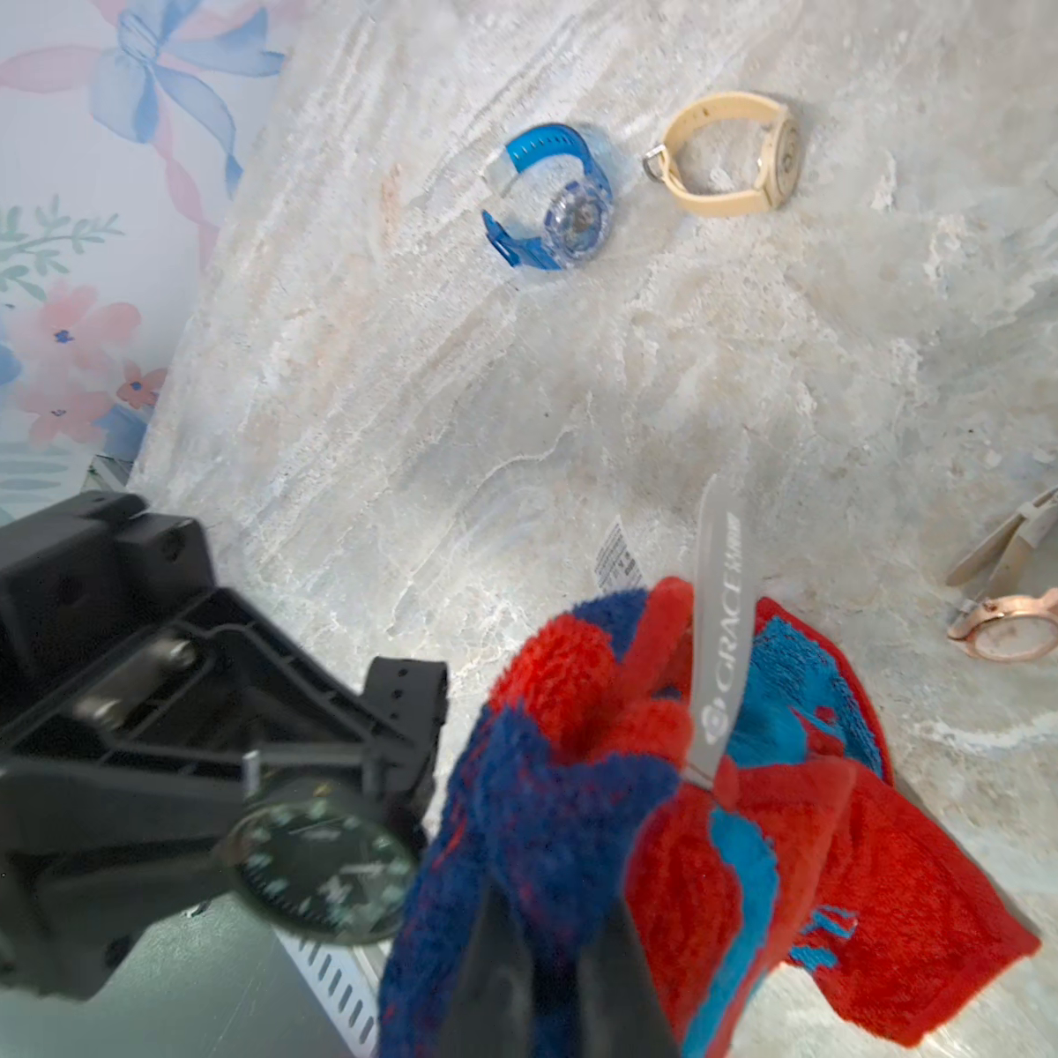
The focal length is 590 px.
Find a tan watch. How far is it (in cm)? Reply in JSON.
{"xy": [734, 104], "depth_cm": 28.9}
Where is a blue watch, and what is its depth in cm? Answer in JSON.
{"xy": [582, 207], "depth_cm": 30.8}
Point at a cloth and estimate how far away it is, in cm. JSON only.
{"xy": [552, 806], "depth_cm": 7.4}
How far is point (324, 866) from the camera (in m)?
0.116
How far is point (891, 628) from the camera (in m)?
0.241
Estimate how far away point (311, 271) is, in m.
0.456
